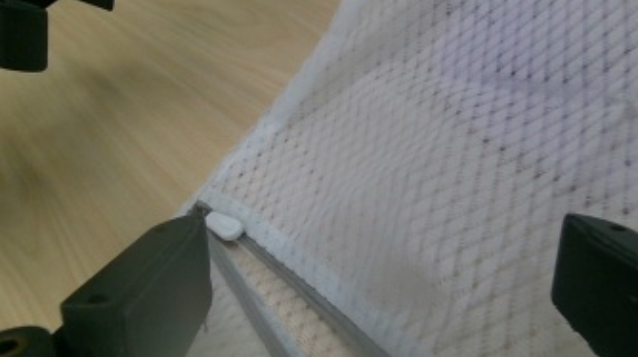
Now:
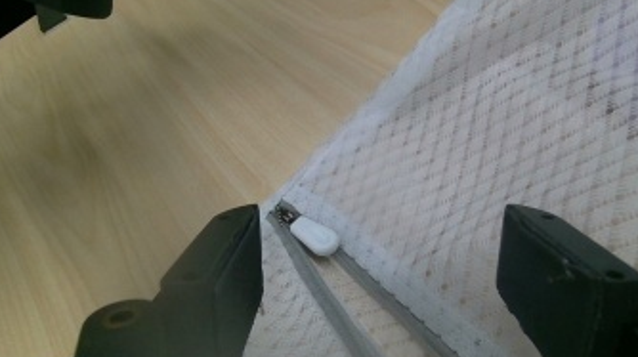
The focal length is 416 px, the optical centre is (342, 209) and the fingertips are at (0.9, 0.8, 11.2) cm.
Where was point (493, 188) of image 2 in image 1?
[360, 175]
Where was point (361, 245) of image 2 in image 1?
[260, 228]
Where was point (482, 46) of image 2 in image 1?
[348, 66]
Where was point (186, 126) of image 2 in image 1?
[118, 147]
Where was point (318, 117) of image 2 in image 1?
[228, 131]
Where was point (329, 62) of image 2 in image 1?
[238, 84]
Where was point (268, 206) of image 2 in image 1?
[187, 206]
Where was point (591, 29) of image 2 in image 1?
[426, 48]
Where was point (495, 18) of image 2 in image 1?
[355, 43]
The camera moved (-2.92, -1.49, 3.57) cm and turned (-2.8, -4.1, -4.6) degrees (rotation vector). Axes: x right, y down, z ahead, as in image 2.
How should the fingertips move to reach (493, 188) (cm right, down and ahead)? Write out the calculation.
Match in image 1: (360, 175)
Lens distortion: small
Corrected for the turn = (360, 175) rotated by (2.8, 4.1, 4.6) degrees = (394, 157)
Shift in x = 394 − 493 = -99 px
Pixels from centre = 394 − 342 = 52 px
Depth = (focal length × move right − pixels from centre × move ahead) ÷ shift = (416 × (-2.92) − 52 × 3.57) ÷ (-99) = (-1214.72 − 185.64) ÷ (-99) = -1400.36 ÷ (-99) = 14.1 cm
Right of the camera = (x − centre x) × depth ÷ focal length = (493 − 342) × 14.1 ÷ 416 = 5.1 cm
Down from the camera = (y − centre y) × depth ÷ focal length = (188 − 209) × 14.1 ÷ 416 = -0.7 cm
From the fingertips = (right, down, depth) − fingertips = (5.1, -0.7, 14.1) − (0.9, 0.8, 11.2) = (4.2, -1.5, 2.9) cm
Between the fingers? no
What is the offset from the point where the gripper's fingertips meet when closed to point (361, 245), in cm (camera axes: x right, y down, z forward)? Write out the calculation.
Match in image 1: (260, 228)
Lens distortion: small
Corrected for the turn = (260, 228) rotated by (2.8, 4.1, 4.6) degrees = (290, 202)
Shift in x = 290 − 361 = -71 px
Pixels from centre = 290 − 342 = -52 px
Depth = (focal length × move right − pixels from centre × move ahead) ÷ shift = (416 × (-2.92) − (-52) × 3.57) ÷ (-71) = (-1214.72 − (-185.64)) ÷ (-71) = -1029.08 ÷ (-71) = 14.5 cm
Right of the camera = (x − centre x) × depth ÷ focal length = (361 − 342) × 14.5 ÷ 416 = 0.7 cm
Down from the camera = (y − centre y) × depth ÷ focal length = (245 − 209) × 14.5 ÷ 416 = 1.3 cm
From the fingertips = (right, down, depth) − fingertips = (0.7, 1.3, 14.5) − (0.9, 0.8, 11.2) = (-0.2, 0.5, 3.3) cm
Between the fingers? no
